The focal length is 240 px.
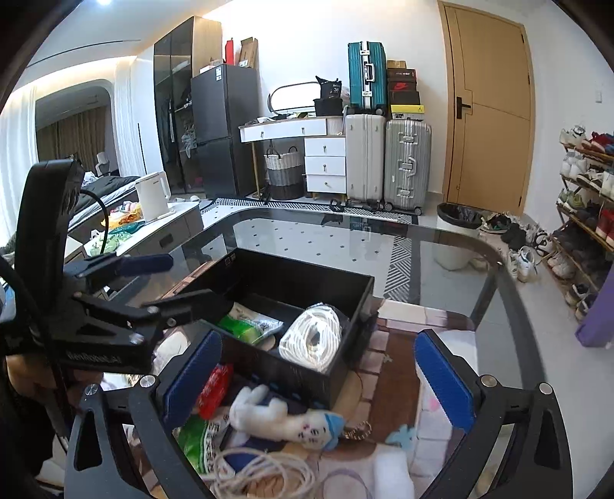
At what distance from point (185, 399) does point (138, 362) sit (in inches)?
1.28

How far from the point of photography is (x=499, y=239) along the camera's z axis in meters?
1.356

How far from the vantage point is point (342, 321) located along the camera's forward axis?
0.792ft

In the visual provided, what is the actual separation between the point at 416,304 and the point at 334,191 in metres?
1.754

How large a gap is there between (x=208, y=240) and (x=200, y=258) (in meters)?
0.094

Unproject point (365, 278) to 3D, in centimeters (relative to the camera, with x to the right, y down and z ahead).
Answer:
(4.6, 1.2, 22.9)

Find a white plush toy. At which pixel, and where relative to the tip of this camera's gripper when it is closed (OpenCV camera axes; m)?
[284, 418], offset (-0.027, 0.080, 0.023)

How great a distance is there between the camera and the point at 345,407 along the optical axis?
0.186 metres

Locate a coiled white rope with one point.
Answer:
(313, 337)

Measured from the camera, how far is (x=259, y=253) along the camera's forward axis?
0.273m

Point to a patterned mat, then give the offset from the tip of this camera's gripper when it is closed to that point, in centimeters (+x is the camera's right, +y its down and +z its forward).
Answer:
(387,383), offset (6.6, 7.8, 7.5)

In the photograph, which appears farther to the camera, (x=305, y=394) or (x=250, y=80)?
(x=250, y=80)

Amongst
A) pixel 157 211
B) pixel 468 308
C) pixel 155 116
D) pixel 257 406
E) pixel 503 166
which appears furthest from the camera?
pixel 155 116

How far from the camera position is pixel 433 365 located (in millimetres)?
83

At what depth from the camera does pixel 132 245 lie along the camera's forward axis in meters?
0.724

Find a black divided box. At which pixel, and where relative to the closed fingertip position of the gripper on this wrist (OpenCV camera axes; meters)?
[325,281], offset (0.006, -0.021, 0.122)

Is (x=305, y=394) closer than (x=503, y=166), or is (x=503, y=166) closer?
(x=305, y=394)

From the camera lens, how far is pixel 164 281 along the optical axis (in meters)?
0.362

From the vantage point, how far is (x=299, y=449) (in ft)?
0.499

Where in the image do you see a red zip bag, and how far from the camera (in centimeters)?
(212, 392), 17.2 centimeters

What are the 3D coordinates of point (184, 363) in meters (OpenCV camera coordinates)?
(-0.050, 0.036, 0.071)

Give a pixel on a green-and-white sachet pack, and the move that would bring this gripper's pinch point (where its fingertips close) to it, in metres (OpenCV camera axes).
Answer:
(249, 325), offset (-0.079, 0.030, 0.123)

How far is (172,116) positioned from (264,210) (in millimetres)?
2630
